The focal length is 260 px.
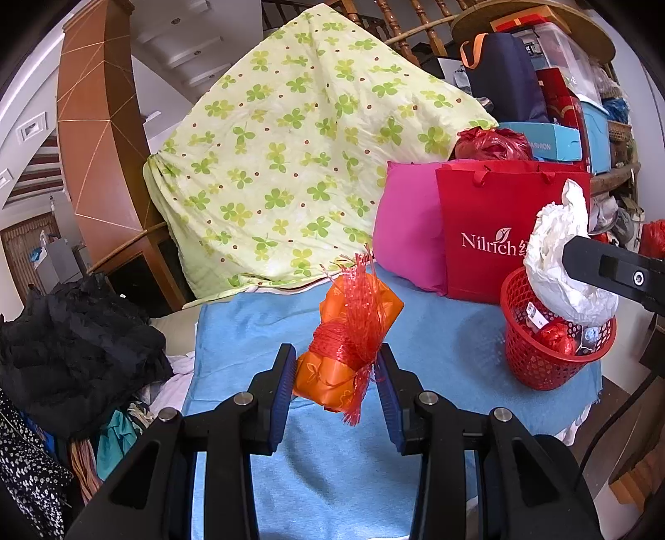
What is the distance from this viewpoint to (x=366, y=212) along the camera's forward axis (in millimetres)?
1081

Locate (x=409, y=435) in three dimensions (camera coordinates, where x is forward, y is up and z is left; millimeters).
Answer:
(66, -46, -24)

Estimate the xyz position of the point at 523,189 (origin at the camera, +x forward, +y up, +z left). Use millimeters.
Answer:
(335, 171, -341)

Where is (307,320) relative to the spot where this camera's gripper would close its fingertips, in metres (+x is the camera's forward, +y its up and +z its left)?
(0.617, -0.070, 0.071)

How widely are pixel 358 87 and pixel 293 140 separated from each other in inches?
15.39

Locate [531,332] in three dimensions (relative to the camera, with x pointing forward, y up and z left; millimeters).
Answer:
(371, -91, -382)

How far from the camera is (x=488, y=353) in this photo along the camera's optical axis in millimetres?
425

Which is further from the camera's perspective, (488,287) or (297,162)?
(297,162)

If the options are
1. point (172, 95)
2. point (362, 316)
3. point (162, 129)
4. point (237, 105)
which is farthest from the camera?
point (162, 129)

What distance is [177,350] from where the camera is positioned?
0.772m

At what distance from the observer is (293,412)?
46.2cm

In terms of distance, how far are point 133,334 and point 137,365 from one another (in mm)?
160

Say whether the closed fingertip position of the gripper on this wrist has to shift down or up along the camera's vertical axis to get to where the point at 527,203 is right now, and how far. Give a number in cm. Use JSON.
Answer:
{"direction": "up", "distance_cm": 18.3}

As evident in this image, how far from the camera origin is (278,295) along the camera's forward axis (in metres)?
0.905

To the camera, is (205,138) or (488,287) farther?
(205,138)

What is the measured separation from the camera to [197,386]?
0.605 meters

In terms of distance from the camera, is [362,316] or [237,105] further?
[237,105]

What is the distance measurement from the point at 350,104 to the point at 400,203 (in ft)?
1.585

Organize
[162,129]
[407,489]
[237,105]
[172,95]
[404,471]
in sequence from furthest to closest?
1. [162,129]
2. [172,95]
3. [237,105]
4. [404,471]
5. [407,489]

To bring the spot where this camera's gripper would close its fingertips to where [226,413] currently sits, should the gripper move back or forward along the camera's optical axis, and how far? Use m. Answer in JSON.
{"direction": "back", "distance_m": 0.061}

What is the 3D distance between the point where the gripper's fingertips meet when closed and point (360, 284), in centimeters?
4.0

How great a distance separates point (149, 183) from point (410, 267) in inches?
47.49

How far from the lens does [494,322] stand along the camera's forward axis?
0.489 meters

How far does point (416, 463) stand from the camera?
297 millimetres

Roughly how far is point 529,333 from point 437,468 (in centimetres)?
47.9

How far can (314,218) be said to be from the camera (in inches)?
44.03

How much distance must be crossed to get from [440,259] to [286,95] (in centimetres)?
101.5
